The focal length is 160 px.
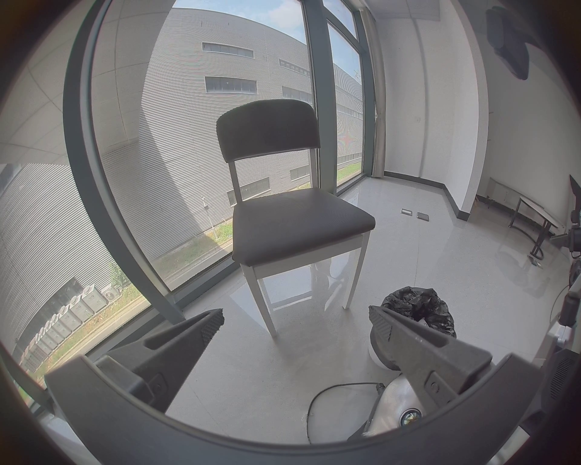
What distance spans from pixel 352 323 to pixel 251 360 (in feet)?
1.39

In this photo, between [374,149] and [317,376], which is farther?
[374,149]

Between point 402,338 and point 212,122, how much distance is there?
0.92 m

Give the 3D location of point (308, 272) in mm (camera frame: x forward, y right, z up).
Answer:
(835, 97, -212)

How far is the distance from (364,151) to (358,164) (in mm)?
310

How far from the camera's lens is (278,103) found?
1.578 ft

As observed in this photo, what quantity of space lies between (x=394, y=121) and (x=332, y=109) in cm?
180.4

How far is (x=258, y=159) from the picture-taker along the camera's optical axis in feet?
2.89

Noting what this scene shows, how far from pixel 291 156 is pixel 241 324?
43.09 inches

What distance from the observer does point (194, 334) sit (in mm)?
62

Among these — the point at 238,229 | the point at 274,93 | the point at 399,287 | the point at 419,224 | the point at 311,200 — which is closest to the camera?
the point at 238,229

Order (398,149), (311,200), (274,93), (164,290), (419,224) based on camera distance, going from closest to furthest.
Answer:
(311,200), (164,290), (274,93), (419,224), (398,149)

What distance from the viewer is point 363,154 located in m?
2.27

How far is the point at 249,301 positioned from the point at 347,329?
455 millimetres

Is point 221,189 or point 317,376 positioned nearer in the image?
point 317,376

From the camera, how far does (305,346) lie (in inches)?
20.16

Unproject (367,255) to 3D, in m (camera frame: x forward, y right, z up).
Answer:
(0.900, 0.473, -0.135)

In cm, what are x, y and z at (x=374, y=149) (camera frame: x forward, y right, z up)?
(214.8, 134.2, 134.4)

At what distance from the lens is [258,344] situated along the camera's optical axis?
1.727 ft

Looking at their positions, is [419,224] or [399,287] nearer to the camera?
[399,287]

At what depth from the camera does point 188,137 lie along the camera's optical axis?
1.831 ft

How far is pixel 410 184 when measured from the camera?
6.714ft

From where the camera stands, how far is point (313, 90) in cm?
101.2
